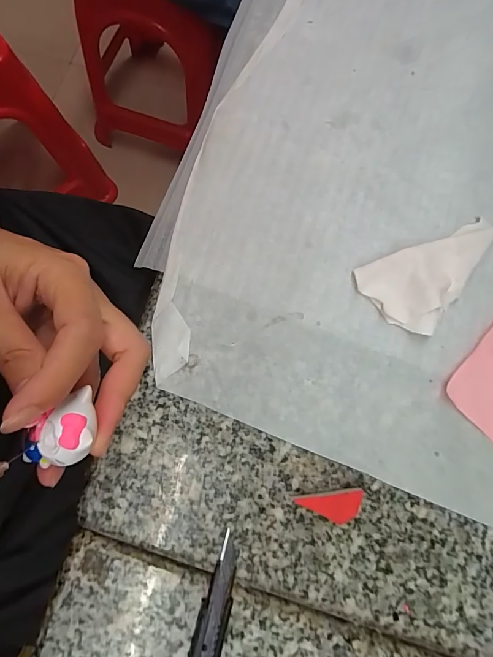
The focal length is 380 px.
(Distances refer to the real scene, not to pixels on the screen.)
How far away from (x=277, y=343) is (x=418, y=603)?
0.497 ft

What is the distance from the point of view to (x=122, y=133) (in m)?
1.00

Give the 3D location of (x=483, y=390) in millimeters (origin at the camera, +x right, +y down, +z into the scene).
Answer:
(140, 32, 255)

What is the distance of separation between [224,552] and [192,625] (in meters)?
0.04

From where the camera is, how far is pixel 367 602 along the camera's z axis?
9.20 inches

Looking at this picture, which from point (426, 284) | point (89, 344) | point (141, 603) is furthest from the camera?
point (426, 284)

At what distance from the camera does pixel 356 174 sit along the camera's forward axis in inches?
10.46

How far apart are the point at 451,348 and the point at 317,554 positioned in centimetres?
14.4

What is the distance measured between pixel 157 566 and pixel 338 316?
0.580 ft

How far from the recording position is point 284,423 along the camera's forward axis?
0.24m

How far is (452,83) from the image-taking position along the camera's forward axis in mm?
289

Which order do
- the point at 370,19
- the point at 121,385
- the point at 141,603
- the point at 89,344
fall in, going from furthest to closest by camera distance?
the point at 370,19 > the point at 141,603 > the point at 121,385 > the point at 89,344

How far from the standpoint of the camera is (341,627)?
236mm

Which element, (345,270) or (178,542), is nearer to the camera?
(178,542)

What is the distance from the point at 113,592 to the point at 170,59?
4.376ft

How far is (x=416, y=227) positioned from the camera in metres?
0.27

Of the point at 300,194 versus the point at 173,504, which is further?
the point at 300,194

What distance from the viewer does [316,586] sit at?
0.23 meters

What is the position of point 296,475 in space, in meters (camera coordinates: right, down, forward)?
(0.026, 0.080, 0.237)

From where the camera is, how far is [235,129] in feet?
0.84

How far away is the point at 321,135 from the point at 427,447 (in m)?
0.22

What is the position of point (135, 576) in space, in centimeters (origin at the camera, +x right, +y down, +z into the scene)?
(-6.3, 13.1, 22.4)
